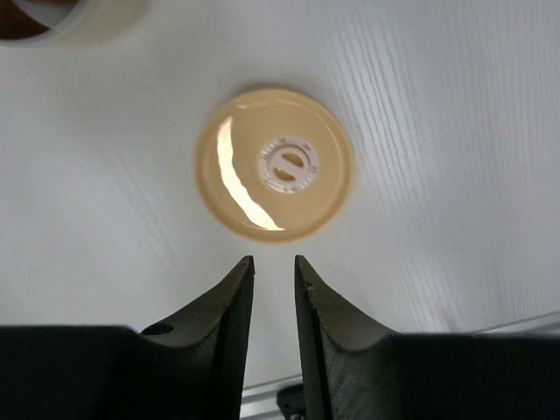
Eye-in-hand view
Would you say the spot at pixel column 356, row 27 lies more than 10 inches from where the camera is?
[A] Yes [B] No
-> B
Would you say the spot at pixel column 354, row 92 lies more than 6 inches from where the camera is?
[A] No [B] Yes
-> B
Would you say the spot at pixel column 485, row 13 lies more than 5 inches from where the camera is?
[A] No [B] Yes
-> B
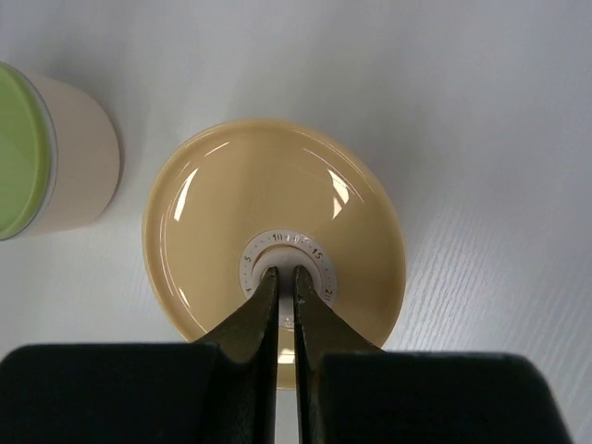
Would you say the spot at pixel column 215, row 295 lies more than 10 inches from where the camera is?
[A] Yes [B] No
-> B
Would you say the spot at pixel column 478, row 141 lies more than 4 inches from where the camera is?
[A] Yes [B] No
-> A
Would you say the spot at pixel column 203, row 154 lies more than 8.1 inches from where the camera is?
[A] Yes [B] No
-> B
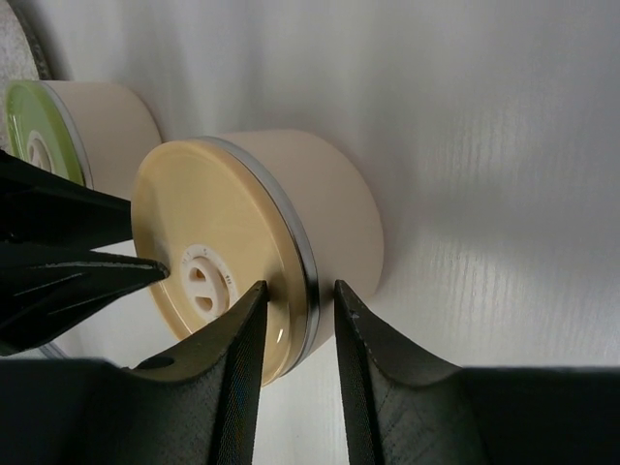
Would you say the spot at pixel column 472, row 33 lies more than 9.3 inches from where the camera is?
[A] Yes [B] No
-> B
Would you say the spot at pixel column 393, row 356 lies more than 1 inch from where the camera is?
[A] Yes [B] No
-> A
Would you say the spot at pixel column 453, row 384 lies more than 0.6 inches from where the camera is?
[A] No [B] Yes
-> B
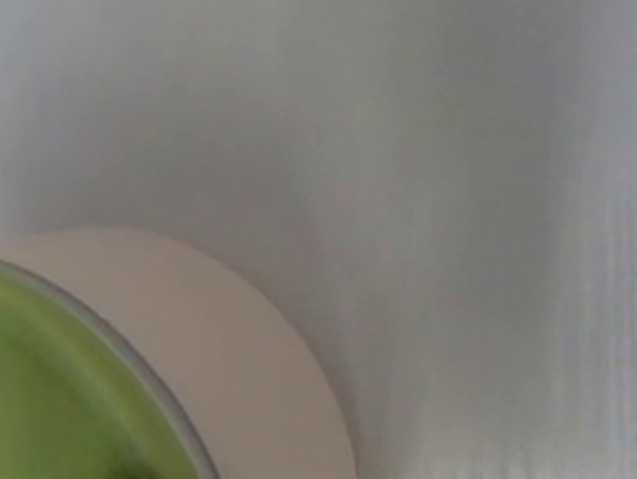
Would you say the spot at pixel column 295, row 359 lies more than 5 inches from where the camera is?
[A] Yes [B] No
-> A
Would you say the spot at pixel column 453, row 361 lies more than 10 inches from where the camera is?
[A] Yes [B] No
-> B
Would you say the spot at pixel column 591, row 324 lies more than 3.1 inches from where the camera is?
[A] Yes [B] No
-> A
